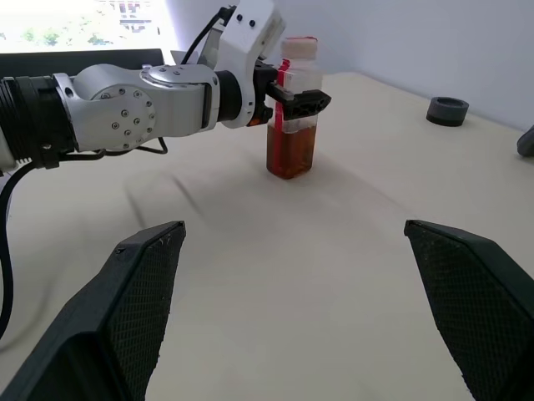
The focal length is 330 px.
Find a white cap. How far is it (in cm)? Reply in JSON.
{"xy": [303, 46], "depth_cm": 33.3}
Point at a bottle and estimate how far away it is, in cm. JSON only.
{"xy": [289, 138], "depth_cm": 37.0}
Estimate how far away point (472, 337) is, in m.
0.072
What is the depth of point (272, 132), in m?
0.375
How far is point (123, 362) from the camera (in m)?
0.062
